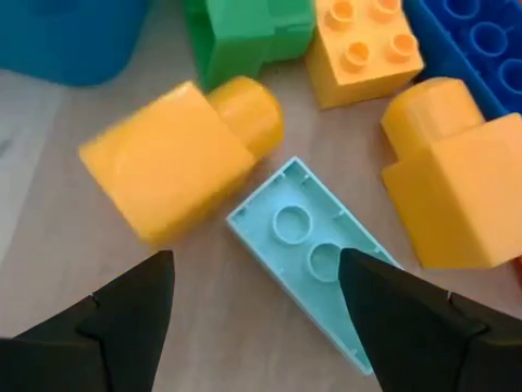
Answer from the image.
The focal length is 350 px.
<question>Which is closer, the flat mint brick at (307, 256) or the yellow block at (181, 158), to the gripper fingertips?</question>
<answer>flat mint brick</answer>
